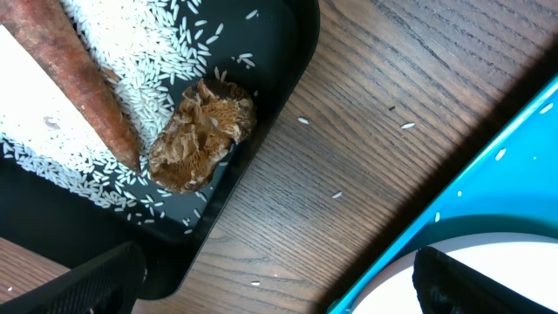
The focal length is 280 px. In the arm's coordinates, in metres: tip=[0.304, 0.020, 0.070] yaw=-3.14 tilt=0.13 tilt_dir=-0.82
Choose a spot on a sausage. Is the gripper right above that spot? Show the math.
Sausage: at (33, 18)
Going straight down, the gripper lands at: (290, 168)
Offset right in the image ~ -0.116 m
Offset up in the image ~ 0.078 m
Image right, in the arm's axes = (cos(yaw), sin(yaw)) = (cos(-3.14), sin(-3.14)) = (-1.000, -0.002)
Image up, in the arm's axes = (-sin(yaw), cos(yaw)) = (0.002, -1.000)
Move = offset right * image right + offset up * image up = -0.116 * (-1.000, -0.002) + 0.078 * (0.002, -1.000) = (0.116, -0.078) m
Goal = tip + move = (0.304, 0.020) + (0.116, -0.078) = (0.420, -0.058) m
Distance to move = sqrt(0.116**2 + (-0.078)**2) = 0.140 m
Lined up (within 0.02 m)? 0.140 >= 0.02, so no
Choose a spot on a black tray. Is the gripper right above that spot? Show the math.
Black tray: at (53, 221)
Going straight down, the gripper lands at: (290, 168)
Offset right in the image ~ -0.144 m
Offset up in the image ~ -0.034 m
Image right, in the arm's axes = (cos(yaw), sin(yaw)) = (cos(-3.14), sin(-3.14)) = (-1.000, -0.002)
Image up, in the arm's axes = (-sin(yaw), cos(yaw)) = (0.002, -1.000)
Move = offset right * image right + offset up * image up = -0.144 * (-1.000, -0.002) + (-0.034) * (0.002, -1.000) = (0.144, 0.034) m
Goal = tip + move = (0.304, 0.020) + (0.144, 0.034) = (0.448, 0.054) m
Distance to move = sqrt(0.144**2 + 0.034**2) = 0.148 m
Lined up (within 0.02 m)? 0.148 >= 0.02, so no
